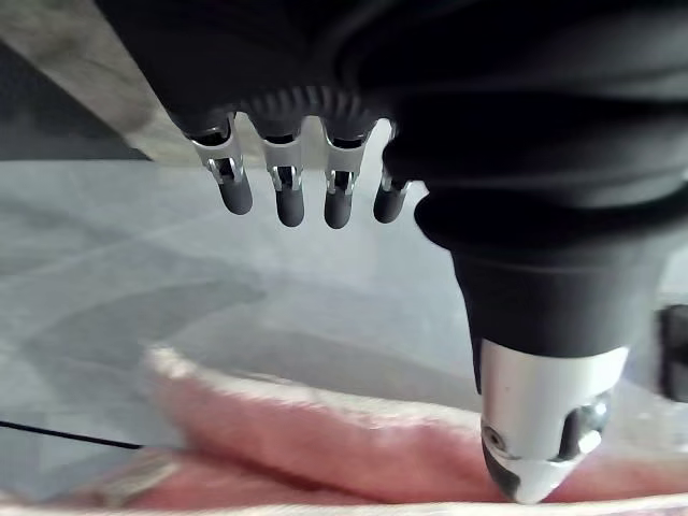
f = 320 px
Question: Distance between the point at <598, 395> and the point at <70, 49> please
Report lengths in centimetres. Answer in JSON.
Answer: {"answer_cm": 22.7}

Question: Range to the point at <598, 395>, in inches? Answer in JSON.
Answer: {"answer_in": 2.5}

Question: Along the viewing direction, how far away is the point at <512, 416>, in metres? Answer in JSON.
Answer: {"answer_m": 0.077}

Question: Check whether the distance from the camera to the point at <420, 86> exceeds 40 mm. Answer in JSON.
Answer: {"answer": true}

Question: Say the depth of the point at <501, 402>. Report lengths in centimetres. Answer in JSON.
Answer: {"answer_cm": 7.7}

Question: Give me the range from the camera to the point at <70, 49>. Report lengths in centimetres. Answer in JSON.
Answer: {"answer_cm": 14.2}

